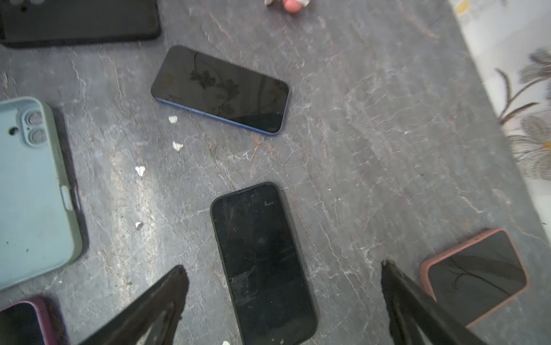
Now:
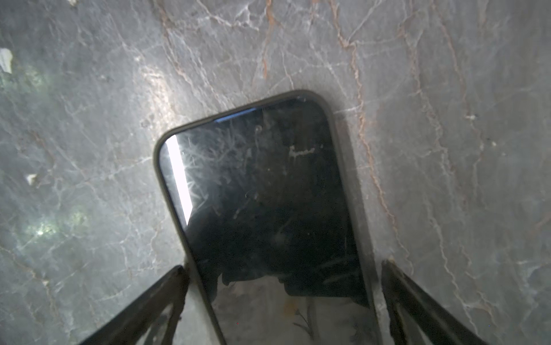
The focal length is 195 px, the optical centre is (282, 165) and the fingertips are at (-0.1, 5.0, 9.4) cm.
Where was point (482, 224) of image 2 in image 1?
[343, 232]
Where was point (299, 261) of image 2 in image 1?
[270, 251]
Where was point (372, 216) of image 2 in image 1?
[299, 231]
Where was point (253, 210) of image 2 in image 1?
[250, 228]
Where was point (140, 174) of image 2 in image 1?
[196, 218]
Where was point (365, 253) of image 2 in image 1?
[298, 249]
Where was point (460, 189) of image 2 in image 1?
[331, 217]
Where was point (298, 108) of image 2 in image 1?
[267, 188]
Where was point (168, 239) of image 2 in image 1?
[205, 251]
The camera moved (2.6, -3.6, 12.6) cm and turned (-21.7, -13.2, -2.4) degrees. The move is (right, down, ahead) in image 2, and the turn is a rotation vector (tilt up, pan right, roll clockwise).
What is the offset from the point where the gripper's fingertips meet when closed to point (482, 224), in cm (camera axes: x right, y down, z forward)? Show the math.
Match in image 1: (343, 232)
Lens distortion: small
With the camera's turn undone = (343, 232) rotated by (21.7, 13.2, 2.4) degrees = (390, 162)
Shift in x = 390 - 482 = -92 px
Pixels from centre = 390 - 282 = 108 px
Depth = (focal length * move right - pixels from centre * move ahead) / shift = (195 * 2.6 - 108 * 12.6) / (-92) = (507 - 1360.8) / (-92) = -853.8 / (-92) = 9.3 cm
Right of the camera = (x - centre x) * depth / focal length = (482 - 282) * 9.3 / 195 = 9.5 cm
Down from the camera = (y - centre y) * depth / focal length = (224 - 165) * 9.3 / 195 = 2.8 cm
From the fingertips = (right, down, depth) - fingertips = (9.5, 2.8, 9.3) - (-0.1, 5.0, 9.4) = (9.6, -2.2, -0.1) cm
Would the fingertips close on that exact spot? no
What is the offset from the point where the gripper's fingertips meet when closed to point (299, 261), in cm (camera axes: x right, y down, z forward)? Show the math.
Match in image 1: (270, 251)
Lens distortion: small, but non-square pixels can throw off triangulation
Depth: about 9.1 cm
Right of the camera: about 0.8 cm
Down from the camera: about 4.2 cm
From the fingertips = (right, down, depth) - fingertips = (0.8, 4.2, 9.1) - (-0.1, 5.0, 9.4) = (0.9, -0.8, -0.3) cm
Would the fingertips close on that exact spot? yes
